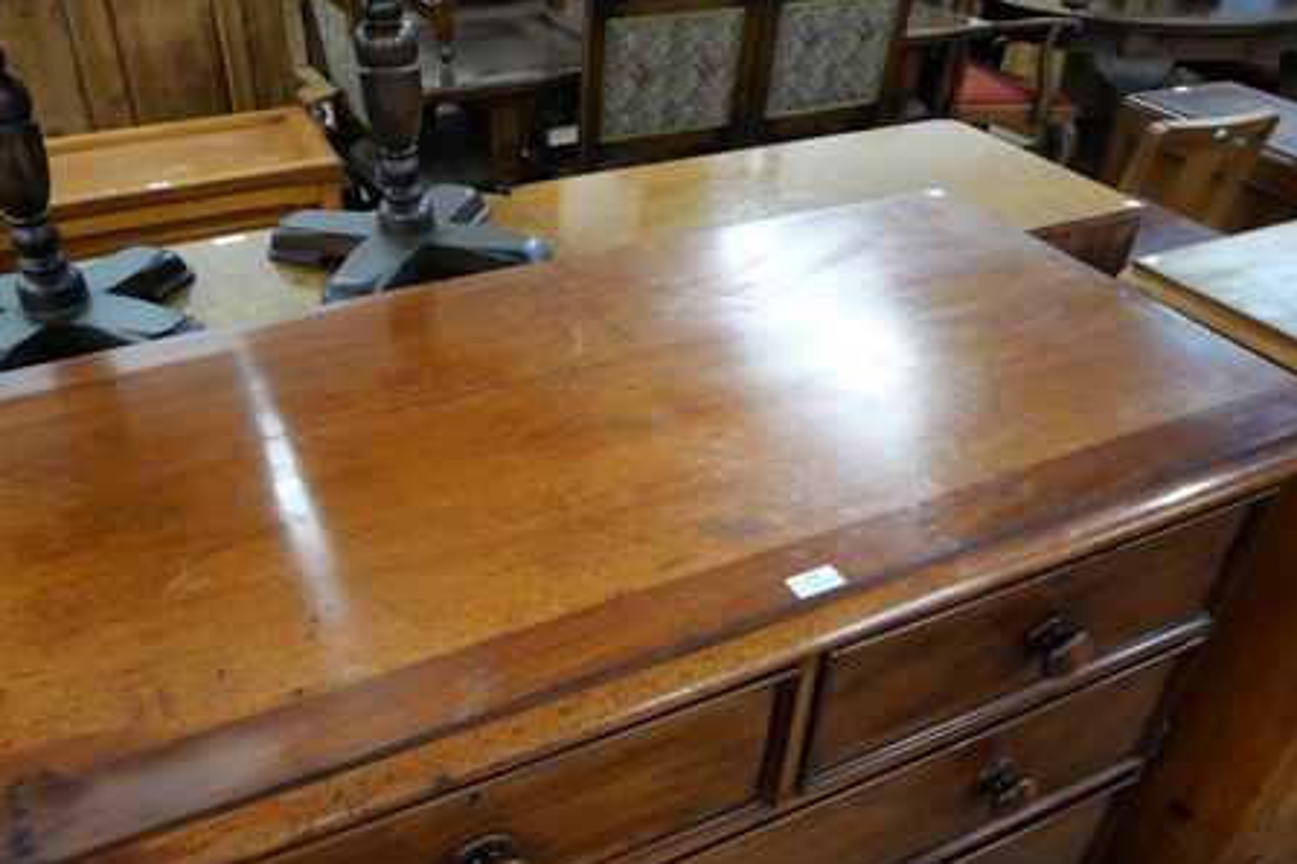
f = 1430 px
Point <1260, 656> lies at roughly 173.4 cm from the camera.
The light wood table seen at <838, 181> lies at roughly 209.5 cm from the camera.
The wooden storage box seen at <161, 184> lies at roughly 248.2 cm from the camera.
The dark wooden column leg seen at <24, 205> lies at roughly 158.1 cm from the camera.
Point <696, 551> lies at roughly 126.9 cm from the camera.
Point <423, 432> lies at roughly 137.5 cm from the camera.
